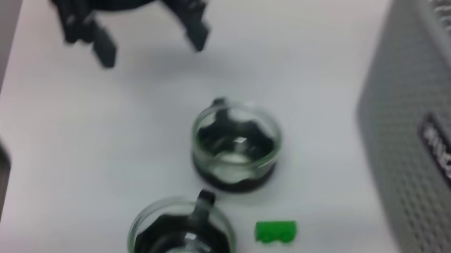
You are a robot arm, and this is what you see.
the green block_width (centimeters): 1.6
max dimension of the green block (centimeters): 3.3
measured distance the storage bin at x=419, y=143 to the green block at x=275, y=232 (centimeters): 12.2
